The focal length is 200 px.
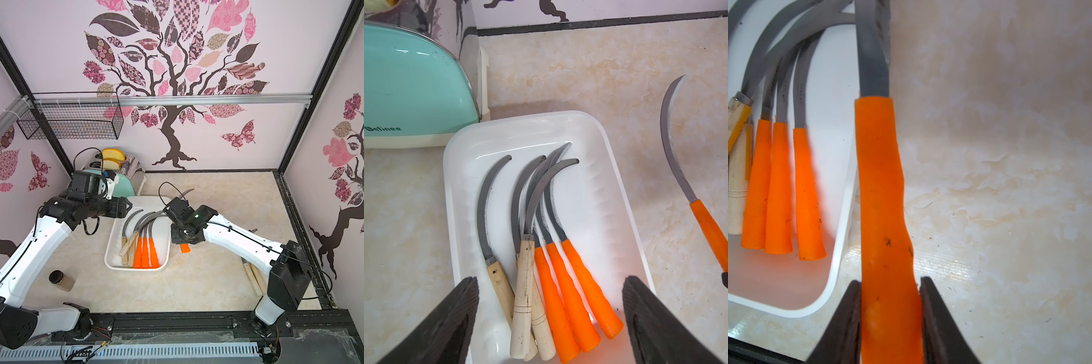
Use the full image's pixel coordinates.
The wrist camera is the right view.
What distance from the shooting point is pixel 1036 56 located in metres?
0.220

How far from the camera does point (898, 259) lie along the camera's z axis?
0.081 metres

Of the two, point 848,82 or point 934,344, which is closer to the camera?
point 934,344

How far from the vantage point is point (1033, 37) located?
0.716ft

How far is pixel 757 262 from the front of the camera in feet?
0.767

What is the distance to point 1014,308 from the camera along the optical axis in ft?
0.805

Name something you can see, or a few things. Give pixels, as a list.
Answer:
- orange-handled sickle [880, 189]

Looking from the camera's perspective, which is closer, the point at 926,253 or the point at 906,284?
the point at 906,284

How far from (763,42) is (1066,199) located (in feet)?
1.245

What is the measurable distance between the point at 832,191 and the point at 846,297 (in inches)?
7.05

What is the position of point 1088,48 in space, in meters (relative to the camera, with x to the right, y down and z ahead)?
(0.177, -0.125, 0.216)

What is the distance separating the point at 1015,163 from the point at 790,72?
27.6 centimetres

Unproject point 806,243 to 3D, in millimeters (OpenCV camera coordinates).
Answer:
(-121, 67, 229)

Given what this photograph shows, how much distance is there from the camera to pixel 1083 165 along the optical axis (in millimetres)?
227

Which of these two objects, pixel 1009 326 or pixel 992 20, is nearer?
pixel 992 20

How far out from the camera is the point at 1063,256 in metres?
0.236

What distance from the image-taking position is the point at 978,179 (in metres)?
0.235

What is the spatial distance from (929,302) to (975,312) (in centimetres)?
20.7
